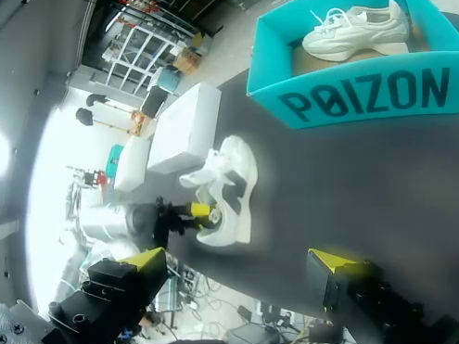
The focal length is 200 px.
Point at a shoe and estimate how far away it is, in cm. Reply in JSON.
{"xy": [224, 183], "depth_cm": 45.0}
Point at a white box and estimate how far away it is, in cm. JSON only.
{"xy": [185, 128], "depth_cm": 62.3}
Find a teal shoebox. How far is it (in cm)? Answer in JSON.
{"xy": [359, 97], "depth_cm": 26.0}
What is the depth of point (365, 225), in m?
0.28
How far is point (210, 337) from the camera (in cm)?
145.7
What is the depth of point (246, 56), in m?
1.98
